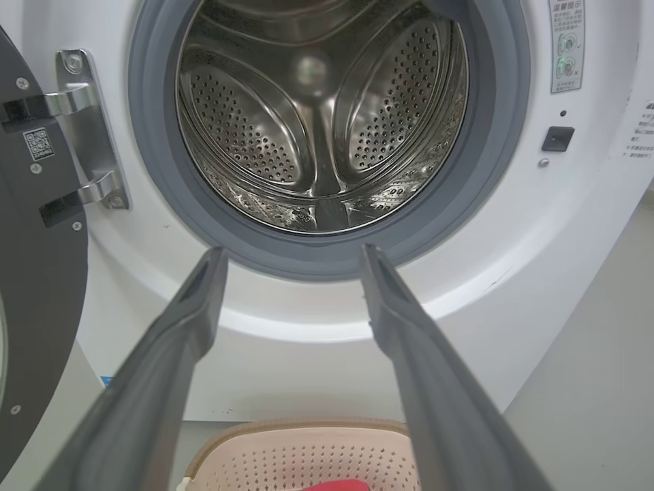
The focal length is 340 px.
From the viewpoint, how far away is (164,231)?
0.34 metres

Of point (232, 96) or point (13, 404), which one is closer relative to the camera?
point (13, 404)

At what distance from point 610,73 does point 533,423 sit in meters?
0.55

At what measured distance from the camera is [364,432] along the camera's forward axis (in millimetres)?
422

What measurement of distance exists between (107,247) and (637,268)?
4.139 ft

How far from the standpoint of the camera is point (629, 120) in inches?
11.02

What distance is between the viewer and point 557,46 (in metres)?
0.26

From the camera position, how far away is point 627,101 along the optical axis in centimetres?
27.2

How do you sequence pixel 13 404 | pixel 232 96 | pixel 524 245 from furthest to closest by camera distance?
pixel 232 96 > pixel 524 245 > pixel 13 404

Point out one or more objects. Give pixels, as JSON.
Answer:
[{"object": "clothes", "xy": [336, 485]}]

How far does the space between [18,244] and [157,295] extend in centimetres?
15.5

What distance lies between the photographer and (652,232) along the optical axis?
1.13m

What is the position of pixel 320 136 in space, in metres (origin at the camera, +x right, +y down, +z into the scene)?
(-0.014, -0.221, 0.676)

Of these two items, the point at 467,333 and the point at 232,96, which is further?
the point at 232,96

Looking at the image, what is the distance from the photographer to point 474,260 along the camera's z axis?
15.04 inches

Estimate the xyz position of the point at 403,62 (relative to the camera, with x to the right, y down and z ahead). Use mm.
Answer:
(141, -339, 620)

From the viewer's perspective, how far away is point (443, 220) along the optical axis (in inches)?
13.68

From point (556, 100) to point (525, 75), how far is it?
0.04 metres
